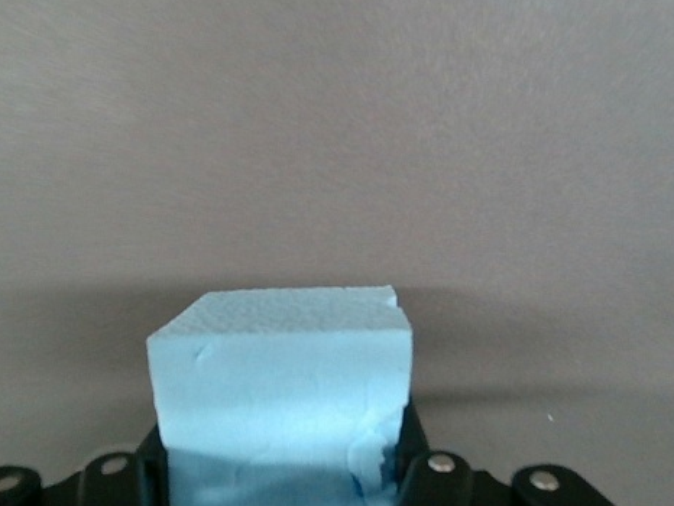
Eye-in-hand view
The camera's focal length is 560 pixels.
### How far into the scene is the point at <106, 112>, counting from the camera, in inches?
8.0 in

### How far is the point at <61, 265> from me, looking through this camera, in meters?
0.213 m

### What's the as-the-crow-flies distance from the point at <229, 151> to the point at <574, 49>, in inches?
5.0 in

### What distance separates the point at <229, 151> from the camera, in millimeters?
204 mm

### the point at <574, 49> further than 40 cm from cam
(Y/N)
N

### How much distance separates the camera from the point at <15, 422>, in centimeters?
22.4 cm

